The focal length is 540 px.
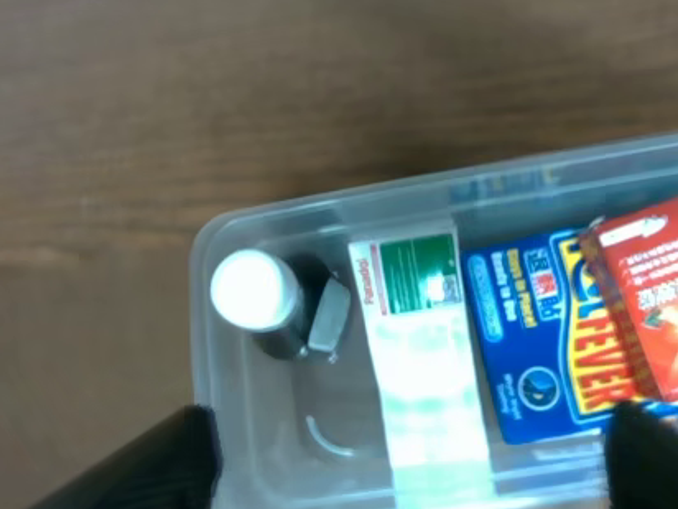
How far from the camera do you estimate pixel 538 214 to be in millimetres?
261

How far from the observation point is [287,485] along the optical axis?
10.56 inches

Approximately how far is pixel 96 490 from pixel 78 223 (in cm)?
33.8

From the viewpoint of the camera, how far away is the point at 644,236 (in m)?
0.237

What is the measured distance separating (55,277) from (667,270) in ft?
1.178

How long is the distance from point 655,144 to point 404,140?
0.524 feet

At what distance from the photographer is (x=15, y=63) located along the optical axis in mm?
410

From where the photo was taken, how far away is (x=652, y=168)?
226mm

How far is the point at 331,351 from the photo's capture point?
31.0 centimetres

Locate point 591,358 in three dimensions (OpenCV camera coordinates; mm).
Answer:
(129, 53, 261)

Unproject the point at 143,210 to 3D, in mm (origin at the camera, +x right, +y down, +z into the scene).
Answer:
(-126, -29, 364)

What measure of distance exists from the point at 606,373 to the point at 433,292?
0.102 metres

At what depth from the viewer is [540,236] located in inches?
10.90

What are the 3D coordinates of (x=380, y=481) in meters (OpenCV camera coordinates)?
(0.020, 0.107, 0.253)

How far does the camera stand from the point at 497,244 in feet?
0.920

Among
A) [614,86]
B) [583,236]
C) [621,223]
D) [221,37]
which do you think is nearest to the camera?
[621,223]

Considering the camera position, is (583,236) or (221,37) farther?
(221,37)

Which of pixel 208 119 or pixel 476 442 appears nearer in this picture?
pixel 476 442

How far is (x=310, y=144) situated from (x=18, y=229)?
0.202 metres

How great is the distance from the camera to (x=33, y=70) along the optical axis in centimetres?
40.5

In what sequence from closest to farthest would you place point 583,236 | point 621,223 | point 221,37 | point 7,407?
point 621,223 < point 583,236 < point 7,407 < point 221,37

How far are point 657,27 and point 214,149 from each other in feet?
0.994

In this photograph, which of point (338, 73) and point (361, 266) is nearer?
point (361, 266)
